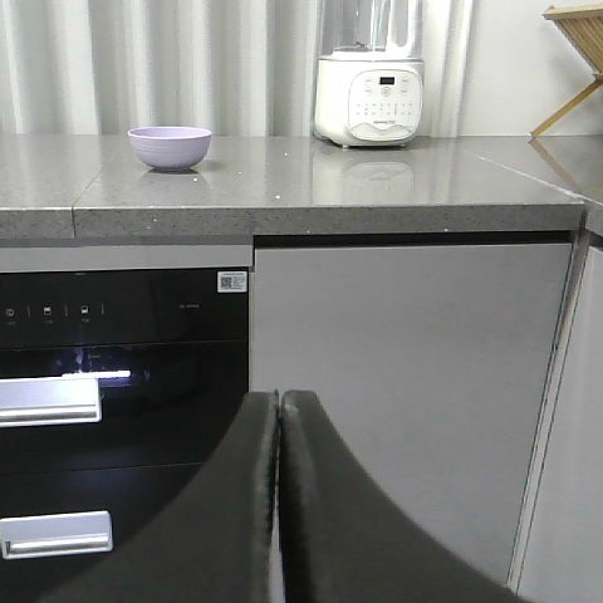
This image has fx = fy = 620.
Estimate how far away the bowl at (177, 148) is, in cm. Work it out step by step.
True size ≈ 11.5 cm
Edges: (133, 148), (207, 148)
Size in the image = 207 − 133 = 74 px
Distance from the camera = focal length × true size / size in the image = 620 × 11.5 / 74 = 96.4 cm
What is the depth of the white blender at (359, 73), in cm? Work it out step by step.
True size ≈ 21.0 cm
Edges: (317, 73), (421, 73)
Size in the image = 421 − 317 = 104 px
Distance from the camera = focal length × true size / size in the image = 620 × 21.0 / 104 = 125.2 cm
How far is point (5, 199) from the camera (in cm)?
81.2
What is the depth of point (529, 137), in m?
1.446
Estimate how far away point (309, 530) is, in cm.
7.4
